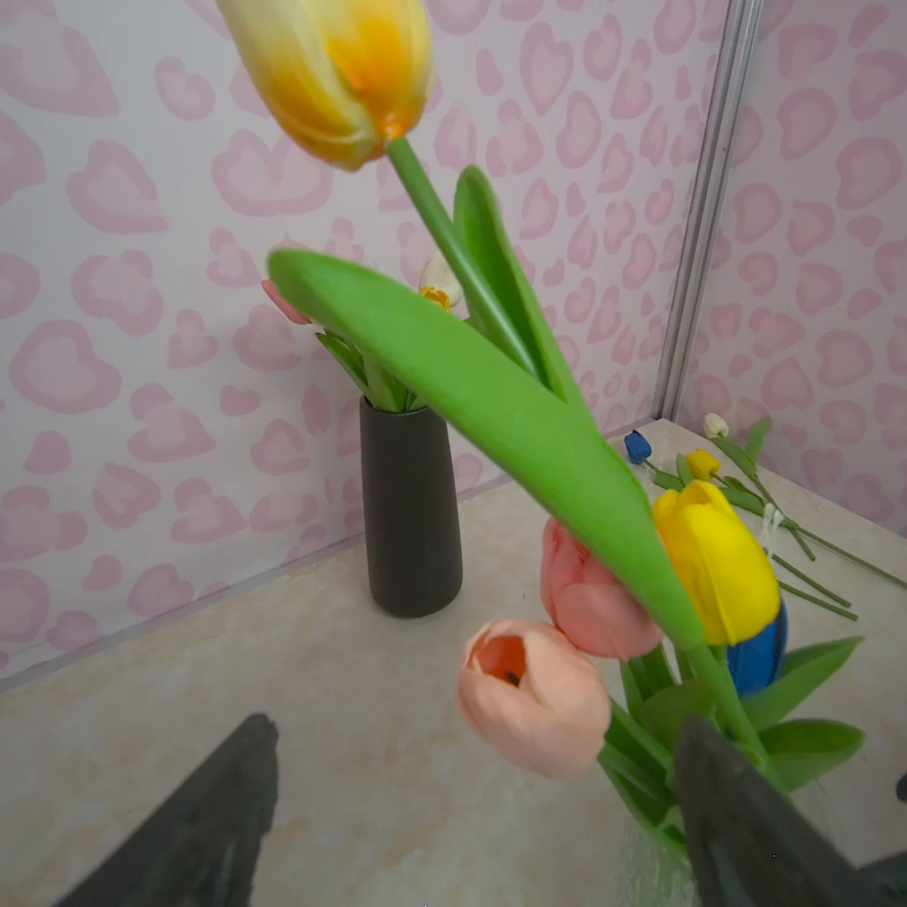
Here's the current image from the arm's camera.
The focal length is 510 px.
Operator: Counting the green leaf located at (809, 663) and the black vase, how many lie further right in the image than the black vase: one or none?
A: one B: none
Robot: A
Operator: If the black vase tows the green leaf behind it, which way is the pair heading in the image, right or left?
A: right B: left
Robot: B
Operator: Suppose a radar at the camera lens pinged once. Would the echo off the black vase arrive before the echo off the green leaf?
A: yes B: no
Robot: B
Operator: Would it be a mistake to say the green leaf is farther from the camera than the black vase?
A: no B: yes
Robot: B
